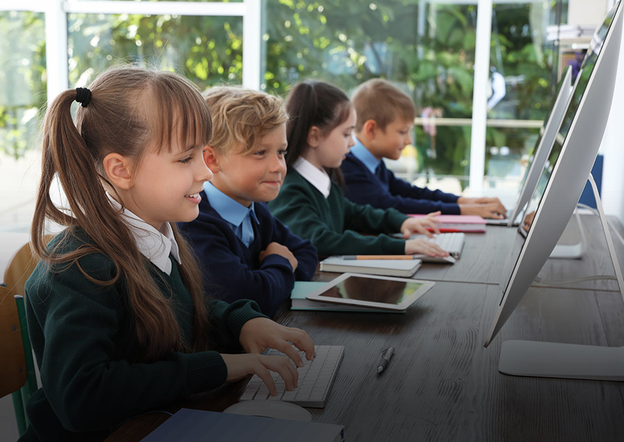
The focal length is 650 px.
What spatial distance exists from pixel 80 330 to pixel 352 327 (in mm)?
530

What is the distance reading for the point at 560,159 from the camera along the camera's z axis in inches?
33.0

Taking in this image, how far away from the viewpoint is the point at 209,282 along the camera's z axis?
1276 mm

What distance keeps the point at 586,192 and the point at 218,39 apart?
350cm

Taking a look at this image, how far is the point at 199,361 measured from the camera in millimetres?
878

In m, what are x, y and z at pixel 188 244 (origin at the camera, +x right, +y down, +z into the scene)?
(-0.23, 0.05, 1.23)

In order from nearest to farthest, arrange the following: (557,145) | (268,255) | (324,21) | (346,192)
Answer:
(557,145) < (268,255) < (346,192) < (324,21)

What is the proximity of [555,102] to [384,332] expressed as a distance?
3.40ft

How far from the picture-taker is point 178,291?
40.9 inches

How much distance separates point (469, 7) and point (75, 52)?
10.3 ft

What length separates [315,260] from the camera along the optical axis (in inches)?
63.3

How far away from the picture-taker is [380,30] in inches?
200

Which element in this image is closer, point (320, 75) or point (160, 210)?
point (160, 210)

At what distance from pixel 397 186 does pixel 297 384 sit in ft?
6.91

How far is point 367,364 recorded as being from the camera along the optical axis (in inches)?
39.3

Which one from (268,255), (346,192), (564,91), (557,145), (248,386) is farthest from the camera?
(346,192)

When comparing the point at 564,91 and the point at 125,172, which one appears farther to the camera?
the point at 564,91

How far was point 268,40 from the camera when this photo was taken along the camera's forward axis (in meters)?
5.28

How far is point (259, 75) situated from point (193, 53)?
1.84 ft

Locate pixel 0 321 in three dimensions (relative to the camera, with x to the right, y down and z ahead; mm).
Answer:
(-527, 169, 1094)

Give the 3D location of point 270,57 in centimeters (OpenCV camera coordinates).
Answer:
(-34, -134, 529)

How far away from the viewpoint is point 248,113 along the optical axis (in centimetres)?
147
